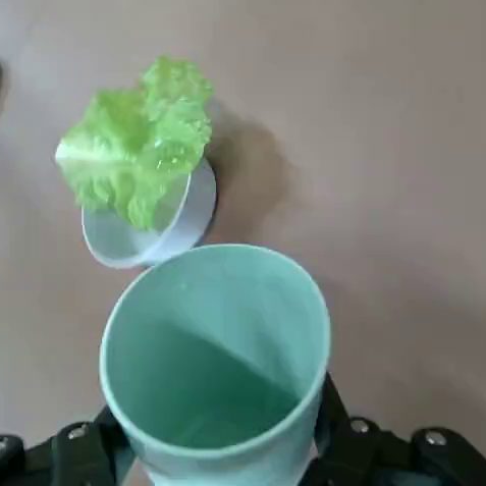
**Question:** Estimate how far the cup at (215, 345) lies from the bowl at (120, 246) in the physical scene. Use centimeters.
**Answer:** 18.2

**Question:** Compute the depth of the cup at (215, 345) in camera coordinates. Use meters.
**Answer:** 0.159

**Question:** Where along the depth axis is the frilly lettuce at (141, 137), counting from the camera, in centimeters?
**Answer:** 29.7

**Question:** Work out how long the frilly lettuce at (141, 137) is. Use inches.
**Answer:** 5.7

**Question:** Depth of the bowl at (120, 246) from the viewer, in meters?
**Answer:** 0.313

